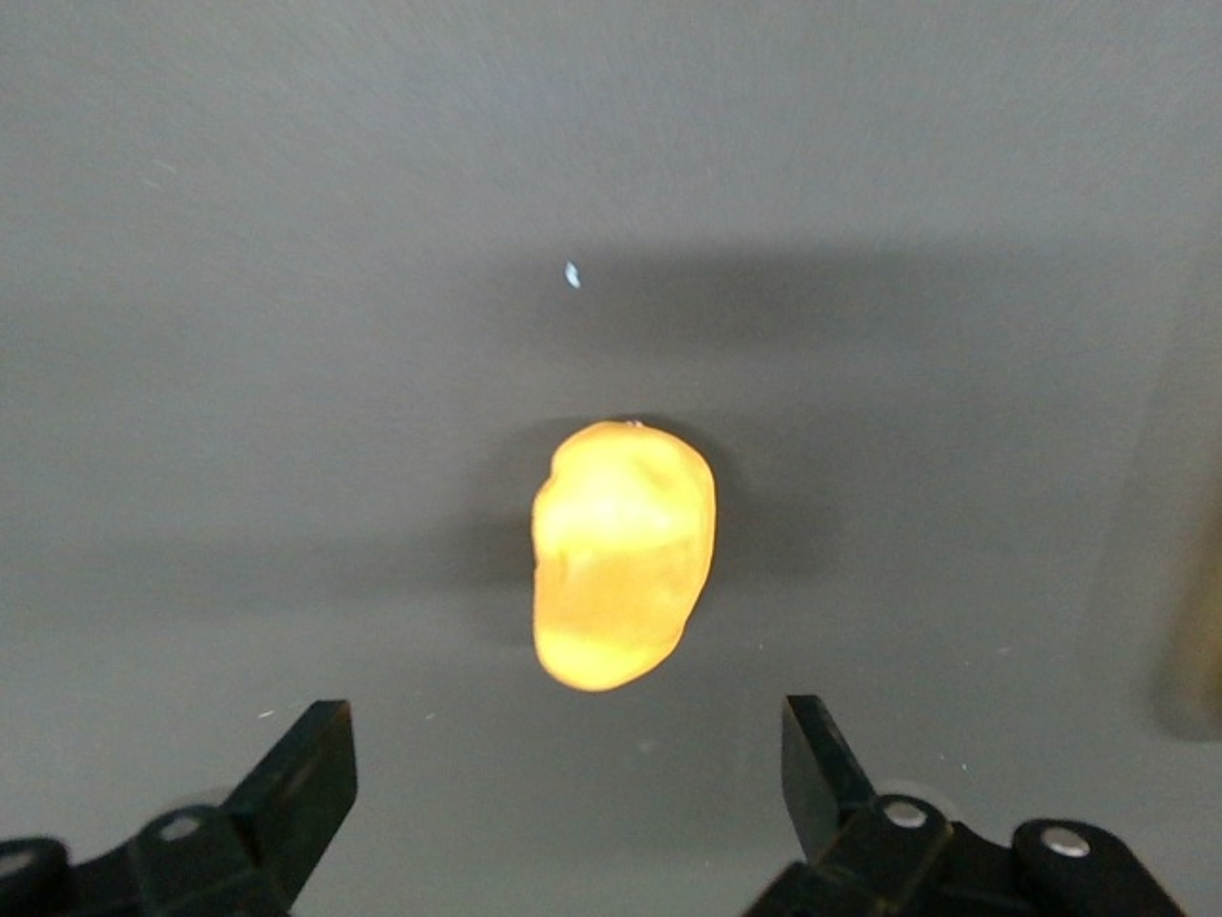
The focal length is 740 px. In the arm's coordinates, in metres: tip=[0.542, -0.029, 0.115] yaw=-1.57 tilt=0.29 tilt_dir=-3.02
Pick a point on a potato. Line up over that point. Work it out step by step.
Potato: at (623, 554)
Going straight down, the gripper lands at: (574, 594)
Error right in the picture ≈ 0.015 m
Error up in the picture ≈ 0.013 m
Picture right, in the arm's axes = (cos(yaw), sin(yaw)) = (cos(-1.57), sin(-1.57)) = (0.001, -1.000)
Picture up, in the arm's axes = (-sin(yaw), cos(yaw)) = (1.000, 0.001)
Move = error right × picture right + error up × picture up = 0.015 × (0.001, -1.000) + 0.013 × (1.000, 0.001) = (0.013, -0.015) m
Goal = tip + move = (0.542, -0.029) + (0.013, -0.015) = (0.555, -0.044) m
Length of the move = √(0.013² + (-0.015)²) = 0.01985 m
Already lined up (within 0.02 m)? 0.01985 < 0.02, so yes
